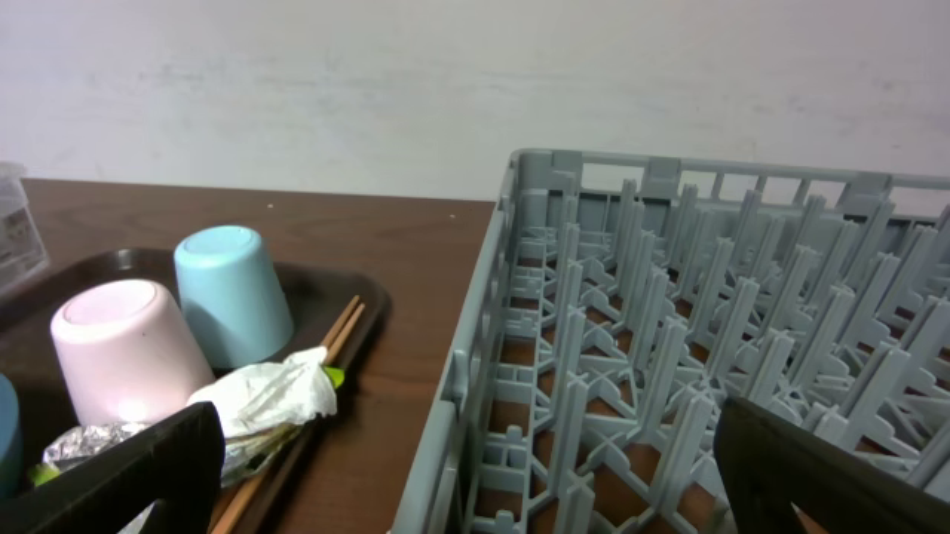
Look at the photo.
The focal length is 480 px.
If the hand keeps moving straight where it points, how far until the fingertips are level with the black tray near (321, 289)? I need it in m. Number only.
0.309
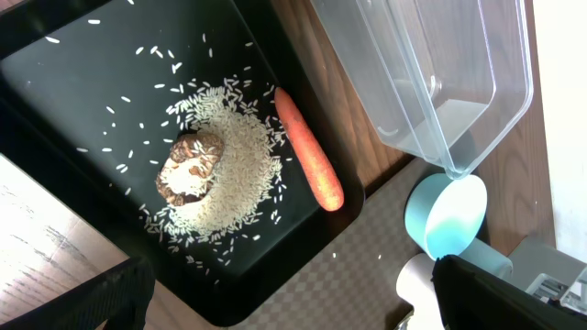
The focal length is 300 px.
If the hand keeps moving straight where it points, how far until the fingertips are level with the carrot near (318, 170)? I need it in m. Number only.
0.184
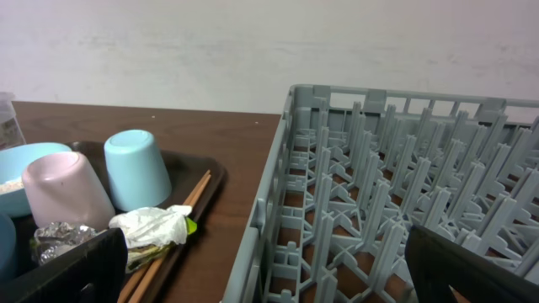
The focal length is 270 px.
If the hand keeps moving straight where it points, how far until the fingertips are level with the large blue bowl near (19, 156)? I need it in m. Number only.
0.243
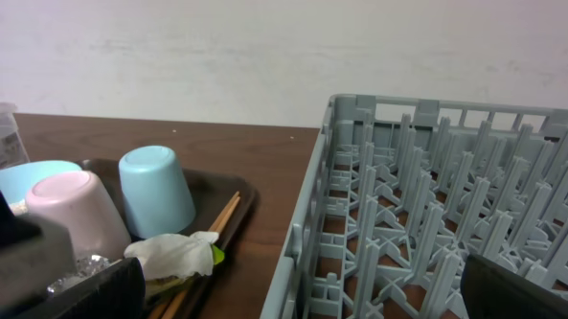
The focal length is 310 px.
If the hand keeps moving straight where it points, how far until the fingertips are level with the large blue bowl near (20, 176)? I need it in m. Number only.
0.242
